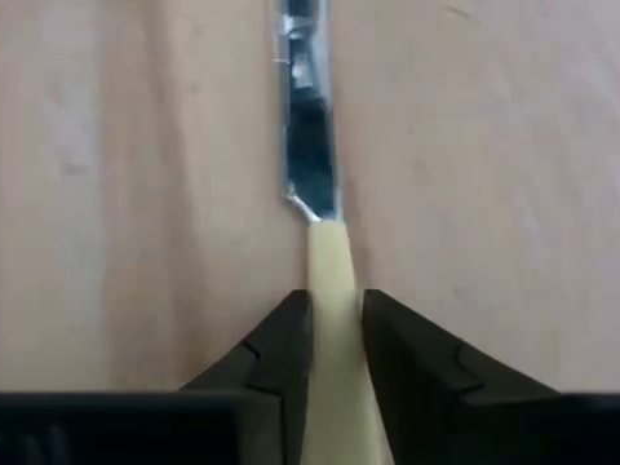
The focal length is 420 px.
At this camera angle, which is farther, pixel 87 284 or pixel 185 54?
pixel 185 54

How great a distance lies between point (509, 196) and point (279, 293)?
0.282ft

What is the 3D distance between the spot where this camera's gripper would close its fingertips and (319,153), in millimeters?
41

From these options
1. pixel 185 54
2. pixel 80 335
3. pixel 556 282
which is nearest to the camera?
pixel 80 335

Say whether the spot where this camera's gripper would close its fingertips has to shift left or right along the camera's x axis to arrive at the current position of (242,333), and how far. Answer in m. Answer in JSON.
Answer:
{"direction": "left", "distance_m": 0.023}

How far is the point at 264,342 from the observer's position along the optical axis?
7.3 cm

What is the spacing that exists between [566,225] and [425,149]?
0.188ft

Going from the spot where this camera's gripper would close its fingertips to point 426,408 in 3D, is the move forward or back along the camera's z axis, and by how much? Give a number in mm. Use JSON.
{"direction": "back", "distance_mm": 42}

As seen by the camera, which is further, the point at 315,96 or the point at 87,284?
the point at 315,96

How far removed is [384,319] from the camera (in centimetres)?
8.7

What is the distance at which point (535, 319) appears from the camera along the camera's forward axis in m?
0.132

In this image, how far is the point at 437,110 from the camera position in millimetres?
139

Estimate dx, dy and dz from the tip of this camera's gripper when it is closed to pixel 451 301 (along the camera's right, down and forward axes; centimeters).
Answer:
(3.5, 0.1, 1.5)

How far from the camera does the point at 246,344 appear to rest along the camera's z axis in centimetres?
7.3

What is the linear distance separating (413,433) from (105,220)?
0.269 feet

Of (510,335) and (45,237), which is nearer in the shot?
(45,237)

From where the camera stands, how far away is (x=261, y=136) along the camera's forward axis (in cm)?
11.7

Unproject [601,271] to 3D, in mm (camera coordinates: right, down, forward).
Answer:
(99, 13, 145)

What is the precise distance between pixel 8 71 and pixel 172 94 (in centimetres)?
3.9

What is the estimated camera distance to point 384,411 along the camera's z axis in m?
0.089

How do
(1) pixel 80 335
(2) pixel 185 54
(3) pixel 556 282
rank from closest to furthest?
(1) pixel 80 335 → (2) pixel 185 54 → (3) pixel 556 282

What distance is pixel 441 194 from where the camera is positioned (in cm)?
13.2

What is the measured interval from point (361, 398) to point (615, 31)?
0.610 feet

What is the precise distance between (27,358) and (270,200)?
0.217ft

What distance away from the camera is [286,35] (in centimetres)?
12.6

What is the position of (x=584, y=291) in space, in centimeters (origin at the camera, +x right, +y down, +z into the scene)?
(9.1, 1.9, 14.1)

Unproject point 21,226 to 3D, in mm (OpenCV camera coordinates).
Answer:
(-67, -1, 94)
